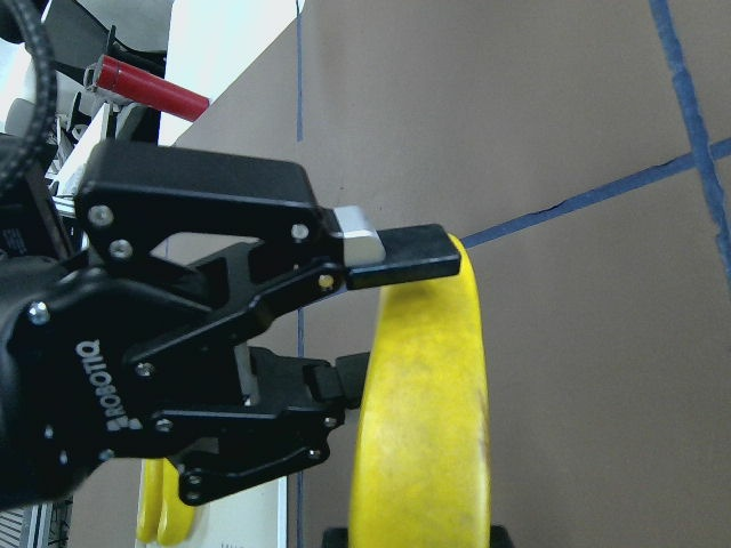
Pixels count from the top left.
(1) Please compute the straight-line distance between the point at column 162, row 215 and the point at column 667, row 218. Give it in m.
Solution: It's about 0.284 m.
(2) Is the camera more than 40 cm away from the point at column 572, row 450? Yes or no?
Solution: no
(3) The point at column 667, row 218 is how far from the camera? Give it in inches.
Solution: It's about 12.2 in away.
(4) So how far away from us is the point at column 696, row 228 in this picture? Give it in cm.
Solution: Depth: 29.6 cm.
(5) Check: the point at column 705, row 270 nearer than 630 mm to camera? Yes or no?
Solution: yes
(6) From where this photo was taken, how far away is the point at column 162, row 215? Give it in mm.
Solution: That's 144 mm.
